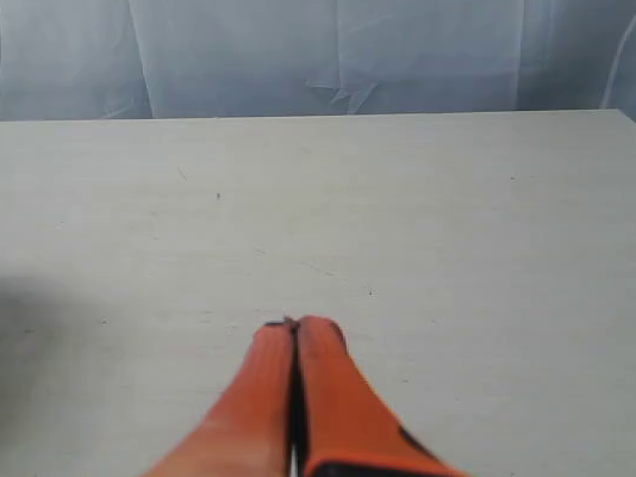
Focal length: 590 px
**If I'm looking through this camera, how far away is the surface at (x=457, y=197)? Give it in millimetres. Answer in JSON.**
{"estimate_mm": 526}

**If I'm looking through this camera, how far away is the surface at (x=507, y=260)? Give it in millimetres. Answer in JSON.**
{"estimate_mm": 447}

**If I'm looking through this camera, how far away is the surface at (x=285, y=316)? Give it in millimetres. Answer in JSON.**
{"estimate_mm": 394}

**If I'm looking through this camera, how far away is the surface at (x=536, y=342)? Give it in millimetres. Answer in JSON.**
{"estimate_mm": 374}

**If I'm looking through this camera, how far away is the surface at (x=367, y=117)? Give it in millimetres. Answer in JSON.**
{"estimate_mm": 684}

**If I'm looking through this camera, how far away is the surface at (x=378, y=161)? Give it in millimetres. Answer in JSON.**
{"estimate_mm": 587}

